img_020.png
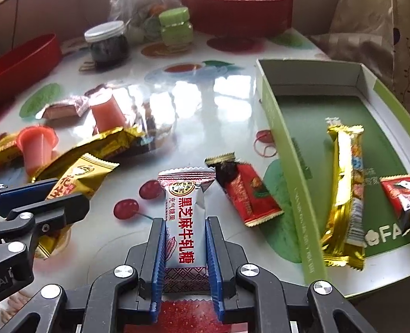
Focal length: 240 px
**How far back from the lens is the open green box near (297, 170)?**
Roughly 150 mm

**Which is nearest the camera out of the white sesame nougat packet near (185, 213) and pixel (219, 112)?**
The white sesame nougat packet near (185, 213)

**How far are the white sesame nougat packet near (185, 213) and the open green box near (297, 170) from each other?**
Roughly 81 mm

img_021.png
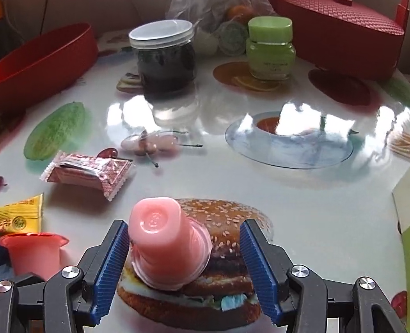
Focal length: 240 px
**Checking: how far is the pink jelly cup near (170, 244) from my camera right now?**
Roughly 99 mm

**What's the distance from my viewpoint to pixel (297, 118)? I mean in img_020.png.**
Roughly 227 mm

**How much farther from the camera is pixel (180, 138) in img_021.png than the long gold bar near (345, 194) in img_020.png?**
51 mm

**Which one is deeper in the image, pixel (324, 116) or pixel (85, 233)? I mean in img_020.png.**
Pixel (324, 116)

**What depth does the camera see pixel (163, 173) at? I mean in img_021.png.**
Roughly 172 mm

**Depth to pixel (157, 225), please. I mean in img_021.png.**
Roughly 102 mm

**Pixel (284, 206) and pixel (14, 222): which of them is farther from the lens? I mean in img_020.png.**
Pixel (284, 206)

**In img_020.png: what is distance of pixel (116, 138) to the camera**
Roughly 199 mm

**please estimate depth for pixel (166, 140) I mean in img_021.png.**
Roughly 193 mm

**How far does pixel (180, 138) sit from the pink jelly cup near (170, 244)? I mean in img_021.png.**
Roughly 110 mm

